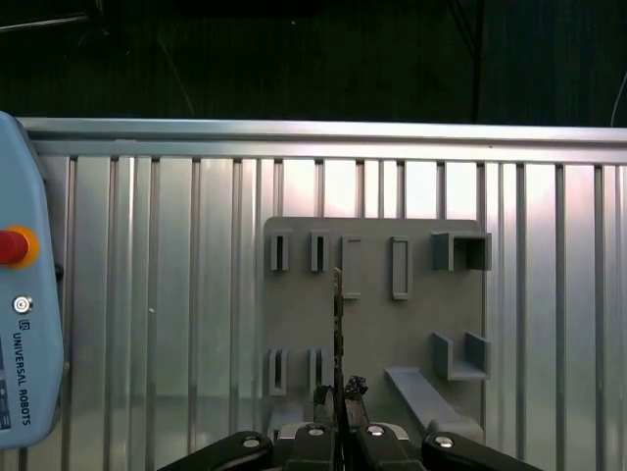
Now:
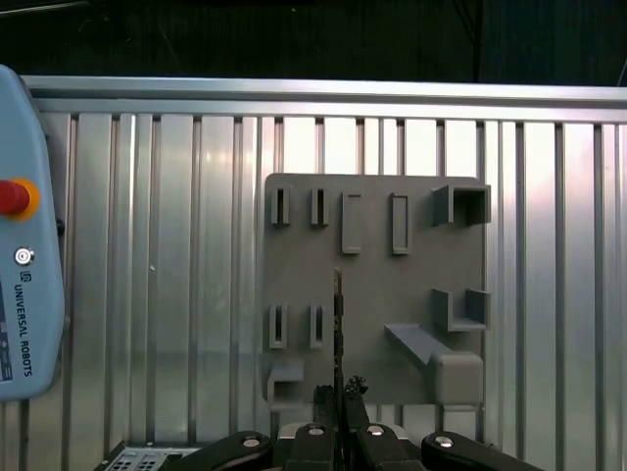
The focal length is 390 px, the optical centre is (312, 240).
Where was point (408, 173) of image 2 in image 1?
[407, 215]
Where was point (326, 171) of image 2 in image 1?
[326, 214]
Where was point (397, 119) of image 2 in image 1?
[397, 160]
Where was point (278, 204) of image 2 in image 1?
[278, 251]
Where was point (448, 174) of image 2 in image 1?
[448, 216]
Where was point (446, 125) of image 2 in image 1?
[446, 166]
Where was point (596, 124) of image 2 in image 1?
[596, 165]
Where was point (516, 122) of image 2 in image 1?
[517, 163]
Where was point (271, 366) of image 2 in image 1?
[271, 411]
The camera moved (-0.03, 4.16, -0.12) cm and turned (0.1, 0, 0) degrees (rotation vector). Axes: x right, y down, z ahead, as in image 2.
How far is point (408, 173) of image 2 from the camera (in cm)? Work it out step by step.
In image 1: (407, 215)
Lens distortion: small
Corrected for the turn = (407, 215) rotated by (-0.1, 0, 0) degrees = (407, 216)
Shift in y = 216 - 173 = 43 px
Pixels from centre = 216 - 240 = -24 px
Depth = (focal length · move down - pixels from centre · move ahead) / shift = (390 · 4.16 - (-24) · (-0.12)) / 43 = (1622.4 - 2.88) / 43 = 1619.52 / 43 = 37.7 cm
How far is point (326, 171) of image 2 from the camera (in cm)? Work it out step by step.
In image 1: (326, 214)
Lens distortion: small
Corrected for the turn = (326, 214) rotated by (-0.1, 0, 0) degrees = (326, 215)
Shift in y = 215 - 171 = 44 px
Pixels from centre = 215 - 240 = -25 px
Depth = (focal length · move down - pixels from centre · move ahead) / shift = (390 · 4.16 - (-25) · (-0.12)) / 44 = (1622.4 - 3) / 44 = 1619.4 / 44 = 36.8 cm
